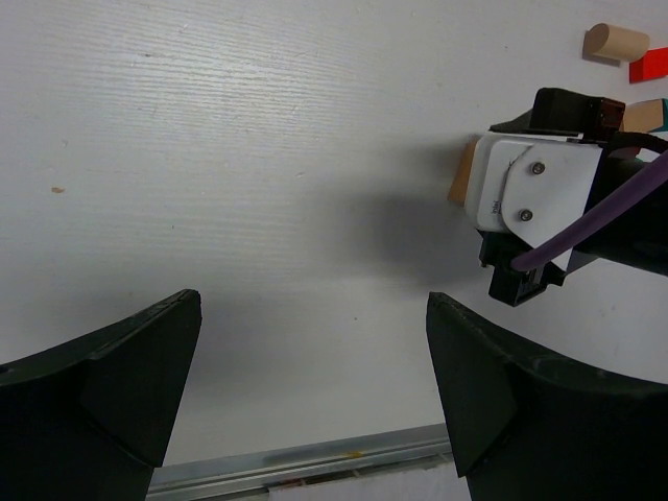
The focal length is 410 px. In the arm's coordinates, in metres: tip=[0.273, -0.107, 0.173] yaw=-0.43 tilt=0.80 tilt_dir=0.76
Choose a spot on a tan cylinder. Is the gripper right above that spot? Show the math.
Tan cylinder: at (606, 41)
Where the gripper would land: (240, 245)
Error right in the image ≈ 0.306 m
Error up in the image ≈ 0.166 m
Image right, in the arm's axes = (cos(yaw), sin(yaw)) = (cos(-0.43), sin(-0.43)) = (0.909, -0.417)
Image up, in the arm's axes = (-sin(yaw), cos(yaw)) = (0.417, 0.909)
Move = error right * image right + error up * image up = 0.306 * (0.909, -0.417) + 0.166 * (0.417, 0.909) = (0.347, 0.023) m
Goal = tip + move = (0.273, -0.107) + (0.347, 0.023) = (0.620, -0.084) m
Length of the move = sqrt(0.347^2 + 0.023^2) = 0.348 m
Lined up (within 0.02 m)? 0.348 >= 0.02, so no
